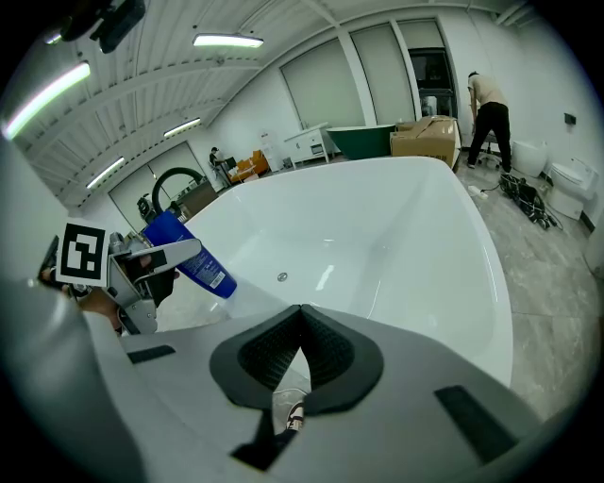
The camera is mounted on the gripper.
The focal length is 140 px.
Query: distance the spot at pixel column 285, row 111 and the spot at pixel column 431, row 207
Report lengths in centimetres.
Result: Roughly 401.3 centimetres
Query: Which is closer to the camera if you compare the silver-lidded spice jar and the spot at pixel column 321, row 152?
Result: No silver-lidded spice jar visible
Query: What distance separates the bottle from the camera (centimetres)?
Result: Roughly 22.4 centimetres
Query: Which one is less deep in the scene, the spot at pixel column 326, row 270 or the spot at pixel column 260, row 199?
Result: The spot at pixel column 326, row 270
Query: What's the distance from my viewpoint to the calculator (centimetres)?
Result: Not visible
